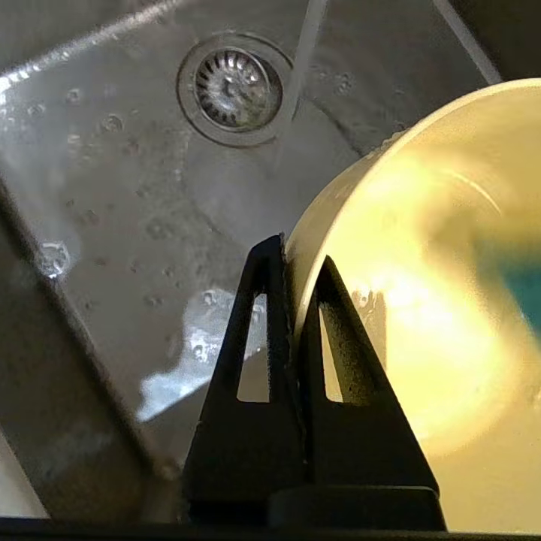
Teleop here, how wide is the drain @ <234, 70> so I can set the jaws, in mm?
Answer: 97
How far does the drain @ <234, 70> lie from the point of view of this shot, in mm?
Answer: 458
